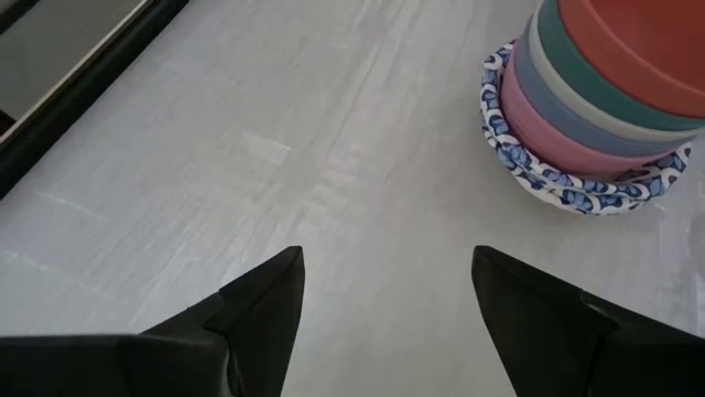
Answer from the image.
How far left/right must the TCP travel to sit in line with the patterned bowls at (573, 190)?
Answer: Probably 12.6 cm to the right.
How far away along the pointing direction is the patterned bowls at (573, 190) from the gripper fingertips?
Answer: The patterned bowls at (573, 190): 11.4 cm.
